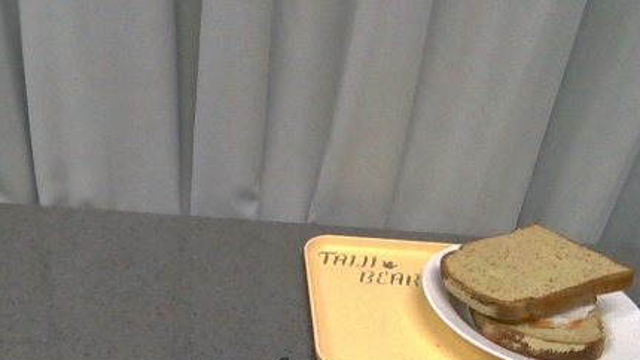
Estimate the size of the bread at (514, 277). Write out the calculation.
Real span ≈ 14.6 cm
Edges: (452, 294), (599, 254)
Span in pixels = sqrt((599 - 452)^2 + (294 - 254)^2) = 152 px
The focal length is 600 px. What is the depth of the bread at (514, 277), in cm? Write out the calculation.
Depth = focal length * real span / span in pixels = 600 * 14.6 / 152 = 57.6 cm
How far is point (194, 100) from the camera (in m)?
0.659
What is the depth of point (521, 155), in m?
0.678
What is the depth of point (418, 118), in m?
0.656
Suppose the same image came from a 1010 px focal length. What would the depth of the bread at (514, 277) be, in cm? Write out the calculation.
Depth = focal length * real span / span in pixels = 1010 * 14.6 / 152 = 97.0 cm
